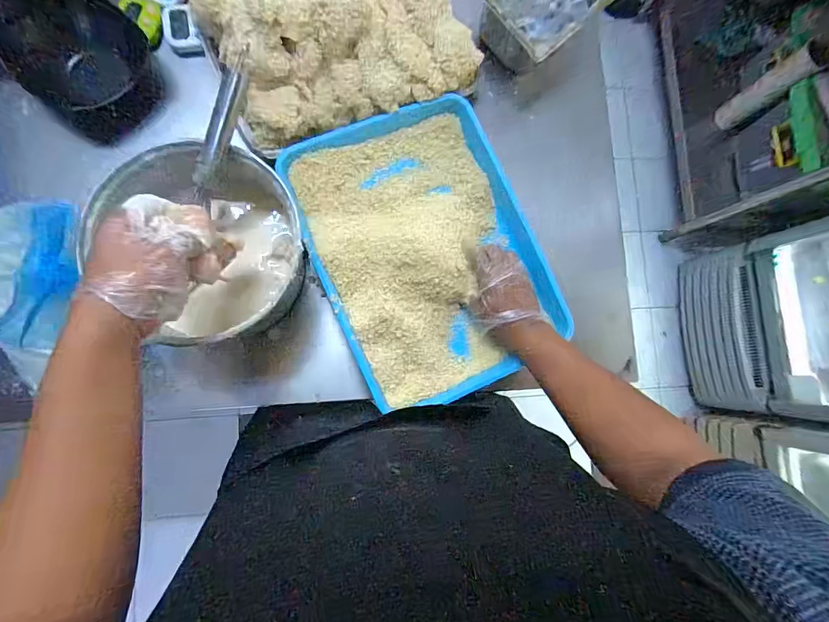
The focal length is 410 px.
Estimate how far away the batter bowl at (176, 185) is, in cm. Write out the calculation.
Edges: (77, 255), (306, 255)
True size ≈ 28.5 cm
Size in the image = 306 - 77 = 229 px
Depth = focal length * true size / size in the image = 410 * 28.5 / 229 = 51.0 cm
